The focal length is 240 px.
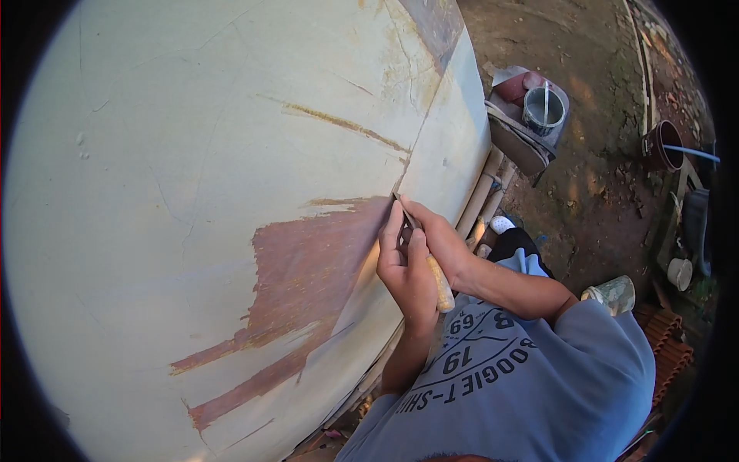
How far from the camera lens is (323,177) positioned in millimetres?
187

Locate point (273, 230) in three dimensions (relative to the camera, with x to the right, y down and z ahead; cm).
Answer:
(-7.1, 0.4, 17.0)

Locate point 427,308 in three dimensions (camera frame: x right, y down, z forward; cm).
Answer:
(7.0, 9.7, 25.9)

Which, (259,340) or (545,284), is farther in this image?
(545,284)

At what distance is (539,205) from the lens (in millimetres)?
1270

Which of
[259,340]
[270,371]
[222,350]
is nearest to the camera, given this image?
[222,350]

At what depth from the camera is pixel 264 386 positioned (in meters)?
0.286

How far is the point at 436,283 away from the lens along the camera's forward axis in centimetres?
27.0

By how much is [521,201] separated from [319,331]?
1.508 metres

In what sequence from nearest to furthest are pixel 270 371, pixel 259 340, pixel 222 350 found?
pixel 222 350
pixel 259 340
pixel 270 371

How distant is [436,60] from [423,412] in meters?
0.424

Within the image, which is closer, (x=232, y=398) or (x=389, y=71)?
(x=389, y=71)

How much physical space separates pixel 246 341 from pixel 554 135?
4.294 feet

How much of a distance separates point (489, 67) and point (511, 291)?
1735mm

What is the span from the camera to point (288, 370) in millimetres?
329

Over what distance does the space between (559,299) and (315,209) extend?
1.259 feet

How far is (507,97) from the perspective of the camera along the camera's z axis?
0.896 metres

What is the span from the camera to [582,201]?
3.554 feet

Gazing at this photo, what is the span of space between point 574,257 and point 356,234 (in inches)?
66.26

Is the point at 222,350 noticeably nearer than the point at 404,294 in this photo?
Yes

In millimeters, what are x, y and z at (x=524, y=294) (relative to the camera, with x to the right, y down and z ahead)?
(223, 99, 272)

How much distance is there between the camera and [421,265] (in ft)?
0.854

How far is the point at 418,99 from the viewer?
0.802 ft
